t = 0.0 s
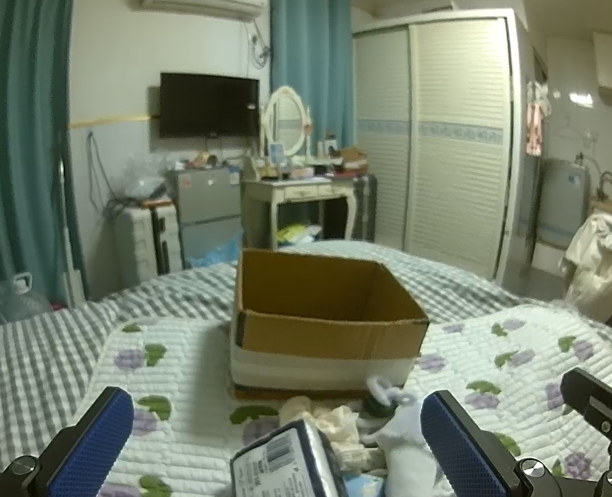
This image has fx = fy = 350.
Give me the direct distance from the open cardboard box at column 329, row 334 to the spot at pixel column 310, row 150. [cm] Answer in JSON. {"value_cm": 251}
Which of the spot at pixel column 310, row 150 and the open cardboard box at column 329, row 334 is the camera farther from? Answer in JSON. {"value": "spot at pixel column 310, row 150"}
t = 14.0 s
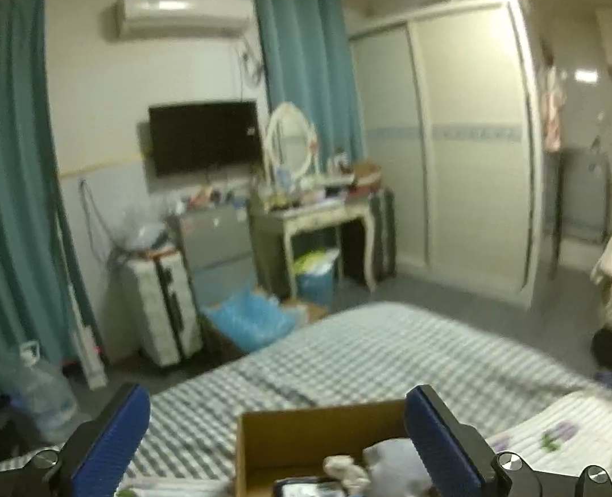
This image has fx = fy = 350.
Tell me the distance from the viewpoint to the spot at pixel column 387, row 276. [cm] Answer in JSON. {"value_cm": 267}
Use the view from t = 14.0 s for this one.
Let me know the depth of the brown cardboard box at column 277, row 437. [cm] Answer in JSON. {"value_cm": 36}
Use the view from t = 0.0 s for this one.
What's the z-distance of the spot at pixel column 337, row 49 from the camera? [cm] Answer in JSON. {"value_cm": 266}
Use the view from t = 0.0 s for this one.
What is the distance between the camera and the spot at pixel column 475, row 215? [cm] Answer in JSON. {"value_cm": 227}
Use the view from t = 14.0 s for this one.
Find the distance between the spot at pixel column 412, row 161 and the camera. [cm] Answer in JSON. {"value_cm": 251}
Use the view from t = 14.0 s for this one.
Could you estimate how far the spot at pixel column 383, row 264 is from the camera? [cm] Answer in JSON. {"value_cm": 261}
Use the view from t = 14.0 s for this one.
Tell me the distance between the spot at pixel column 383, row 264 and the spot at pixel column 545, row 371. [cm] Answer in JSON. {"value_cm": 213}
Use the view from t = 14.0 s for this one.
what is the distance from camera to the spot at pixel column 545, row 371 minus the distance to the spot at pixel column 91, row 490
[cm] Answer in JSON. {"value_cm": 43}
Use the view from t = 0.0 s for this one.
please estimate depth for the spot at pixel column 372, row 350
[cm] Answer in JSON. {"value_cm": 37}
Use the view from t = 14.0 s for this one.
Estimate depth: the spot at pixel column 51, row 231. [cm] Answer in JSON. {"value_cm": 159}
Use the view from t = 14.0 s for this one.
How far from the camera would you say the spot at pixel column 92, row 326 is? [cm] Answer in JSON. {"value_cm": 172}
